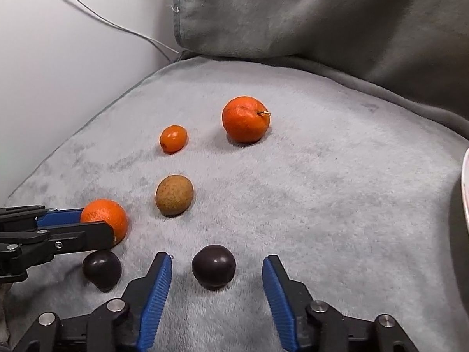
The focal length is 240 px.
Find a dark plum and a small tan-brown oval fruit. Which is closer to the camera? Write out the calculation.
Dark plum: at (101, 266), depth ≈ 13.8 cm
Small tan-brown oval fruit: at (174, 191), depth ≈ 16.7 cm
Depths: 13.8 < 16.7
Answer: dark plum
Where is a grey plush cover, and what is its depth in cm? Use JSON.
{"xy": [348, 189], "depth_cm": 14.9}
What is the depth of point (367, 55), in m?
0.196
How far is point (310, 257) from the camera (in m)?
0.129
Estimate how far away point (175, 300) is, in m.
0.132
